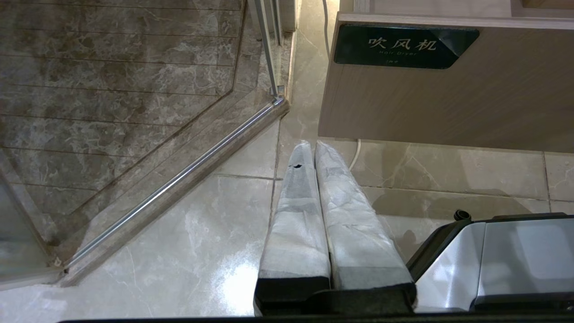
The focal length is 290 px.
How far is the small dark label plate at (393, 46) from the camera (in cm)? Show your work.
Physical size ~ 9.9 cm
Endpoints: (336, 44), (466, 49)
Size in pixels = sqrt((466 - 336)**2 + (49 - 44)**2) = 130 px
Distance from the camera = focal length * physical size / size in pixels = 290 * 9.9 / 130 = 22.1 cm
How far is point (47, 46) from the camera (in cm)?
72.9
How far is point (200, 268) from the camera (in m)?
0.60
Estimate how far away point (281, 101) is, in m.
0.64
